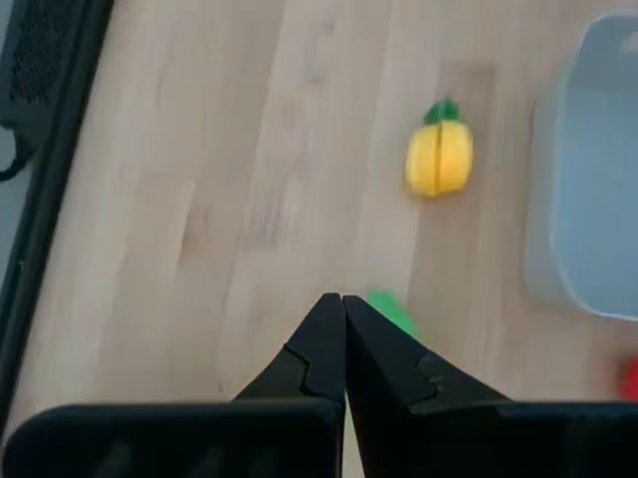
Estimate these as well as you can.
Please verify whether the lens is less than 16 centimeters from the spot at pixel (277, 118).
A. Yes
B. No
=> B
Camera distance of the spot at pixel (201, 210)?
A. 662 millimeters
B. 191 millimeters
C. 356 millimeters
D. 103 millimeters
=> C
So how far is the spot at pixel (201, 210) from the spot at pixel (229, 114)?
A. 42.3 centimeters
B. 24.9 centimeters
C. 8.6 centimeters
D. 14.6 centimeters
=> C
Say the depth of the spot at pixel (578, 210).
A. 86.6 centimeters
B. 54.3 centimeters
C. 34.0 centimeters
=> C
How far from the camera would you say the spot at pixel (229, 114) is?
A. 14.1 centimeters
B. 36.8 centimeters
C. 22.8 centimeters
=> B
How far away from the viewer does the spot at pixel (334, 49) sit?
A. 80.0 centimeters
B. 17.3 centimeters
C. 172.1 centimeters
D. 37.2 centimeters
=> D
